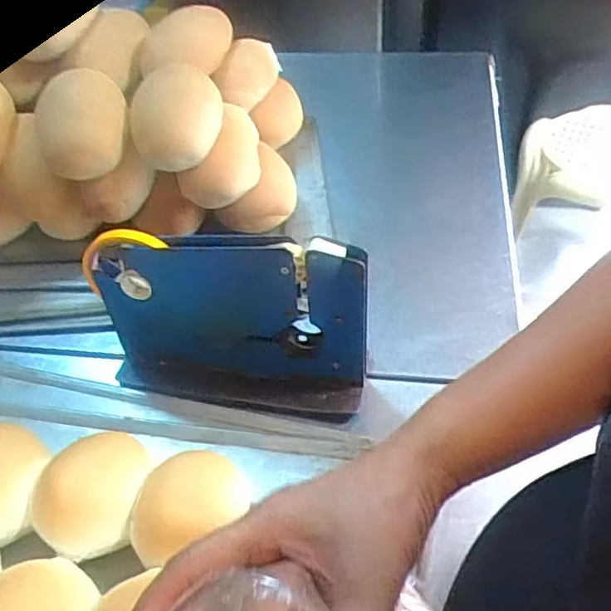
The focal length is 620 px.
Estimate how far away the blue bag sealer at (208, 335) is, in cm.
48.2
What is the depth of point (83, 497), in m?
0.424
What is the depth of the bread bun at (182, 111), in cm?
60.1
